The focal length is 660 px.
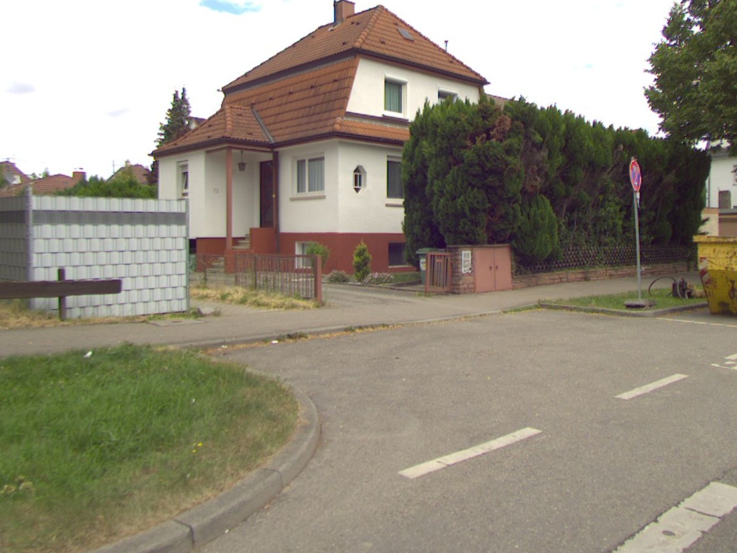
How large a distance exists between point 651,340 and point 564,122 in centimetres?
876

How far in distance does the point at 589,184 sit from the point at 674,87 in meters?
5.63

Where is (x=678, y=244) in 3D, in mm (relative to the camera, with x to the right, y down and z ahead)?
(10997, -1111, 23354)

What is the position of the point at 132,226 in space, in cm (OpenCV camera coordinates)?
(-375, -77, 1051)

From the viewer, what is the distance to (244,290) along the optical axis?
45.8ft

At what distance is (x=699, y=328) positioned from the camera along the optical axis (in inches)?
417

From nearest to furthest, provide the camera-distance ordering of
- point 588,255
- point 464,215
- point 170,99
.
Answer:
point 464,215
point 588,255
point 170,99

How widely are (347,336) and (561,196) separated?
10.4 meters

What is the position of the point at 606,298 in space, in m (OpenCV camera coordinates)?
(5.03, 0.43, 14.03)

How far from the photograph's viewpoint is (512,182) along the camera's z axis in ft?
50.8

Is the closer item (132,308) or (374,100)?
(132,308)

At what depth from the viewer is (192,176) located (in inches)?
899

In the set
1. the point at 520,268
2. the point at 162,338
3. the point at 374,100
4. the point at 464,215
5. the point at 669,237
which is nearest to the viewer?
the point at 162,338

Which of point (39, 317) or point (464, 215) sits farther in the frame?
point (464, 215)

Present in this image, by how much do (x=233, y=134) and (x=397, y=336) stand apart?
1347 centimetres

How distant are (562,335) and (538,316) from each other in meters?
2.06

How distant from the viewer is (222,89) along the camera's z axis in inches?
1035

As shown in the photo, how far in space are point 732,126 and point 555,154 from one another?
655 cm

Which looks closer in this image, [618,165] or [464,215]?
[464,215]

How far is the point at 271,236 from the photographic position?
22.4 m

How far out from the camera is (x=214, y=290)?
14.1 meters

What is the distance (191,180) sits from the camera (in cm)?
2284

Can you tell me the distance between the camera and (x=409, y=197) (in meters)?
18.0
